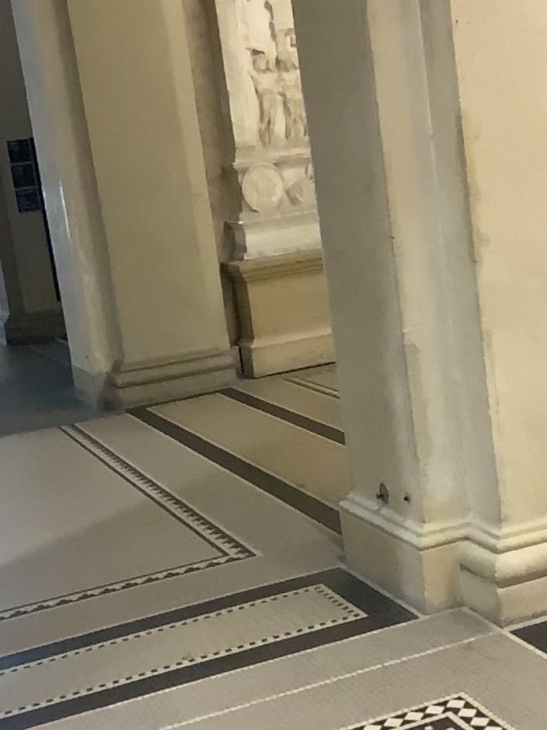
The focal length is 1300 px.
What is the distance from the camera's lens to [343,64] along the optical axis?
13.0ft

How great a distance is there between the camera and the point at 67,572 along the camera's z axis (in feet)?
15.7

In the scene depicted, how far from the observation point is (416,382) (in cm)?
395

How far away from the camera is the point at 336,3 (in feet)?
12.9

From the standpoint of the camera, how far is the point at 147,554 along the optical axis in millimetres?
4889

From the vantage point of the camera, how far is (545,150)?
3799mm

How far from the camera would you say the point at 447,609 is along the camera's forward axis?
3.96 metres

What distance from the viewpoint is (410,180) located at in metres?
3.80

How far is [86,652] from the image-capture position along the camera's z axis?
405 cm
